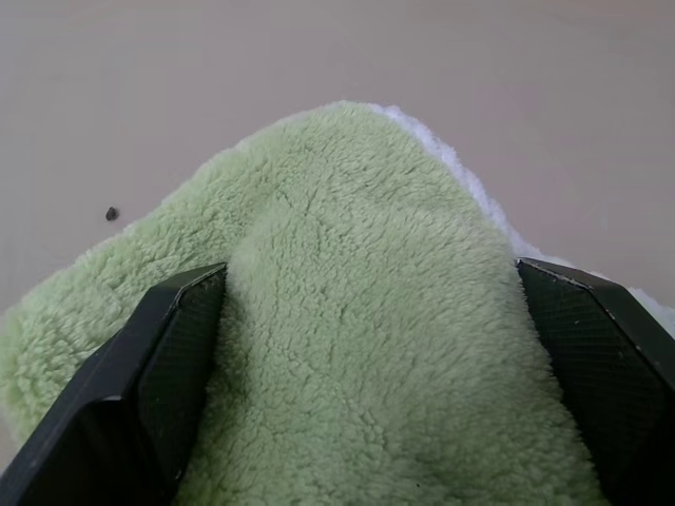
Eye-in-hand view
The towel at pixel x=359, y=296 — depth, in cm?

~8.4 cm

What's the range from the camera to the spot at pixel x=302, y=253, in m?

~0.091 m

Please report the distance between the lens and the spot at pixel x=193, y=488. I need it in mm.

~70 mm

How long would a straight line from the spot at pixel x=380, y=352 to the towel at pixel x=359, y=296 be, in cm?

~1.2 cm

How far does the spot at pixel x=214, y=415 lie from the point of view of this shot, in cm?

~7.8 cm

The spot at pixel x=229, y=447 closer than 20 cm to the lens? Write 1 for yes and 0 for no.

1

